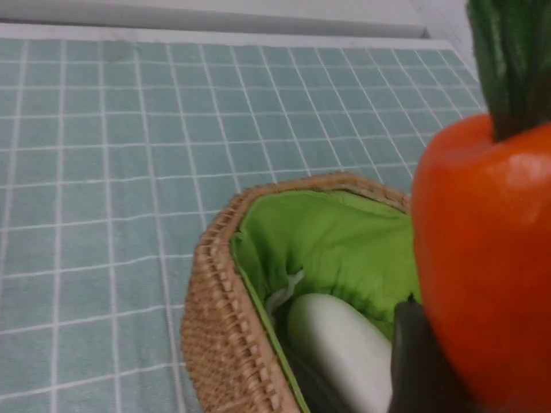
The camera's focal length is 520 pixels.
**Question:** in the picture how much farther away pixel (177, 51) is than pixel (348, 205)
Report lengths in cm.
**Answer:** 28.8 cm

**Question:** What's the camera depth reading for pixel (25, 97)? Report lengths in cm.
**Answer:** 55.3 cm

**Question:** Give me the depth of pixel (211, 77). Report lengths in cm.
**Answer:** 63.6 cm

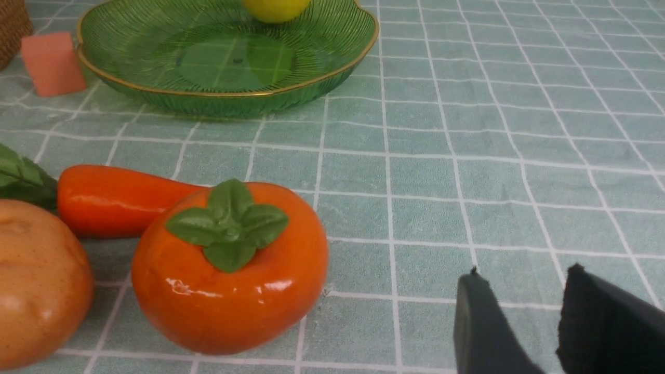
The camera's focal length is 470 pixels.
**Question:** What's the camera depth reading for pixel (442, 106)? Report lengths in cm.
**Answer:** 39.5 cm

**Question:** Give me the depth of pixel (175, 160). Report lengths in cm.
**Answer:** 32.9 cm

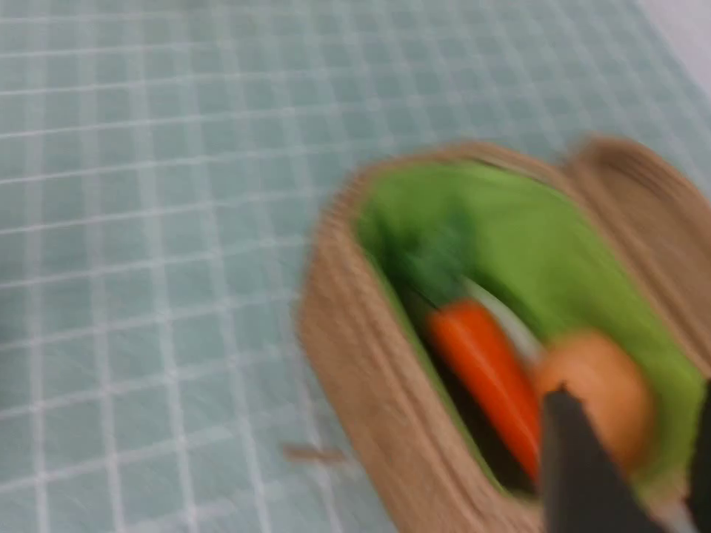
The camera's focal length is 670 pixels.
**Question:** What's the camera depth reading for pixel (632, 458)? Report lengths in cm.
**Answer:** 35.7 cm

**Question:** Give me the depth of pixel (297, 260). Report lengths in cm.
**Answer:** 51.8 cm

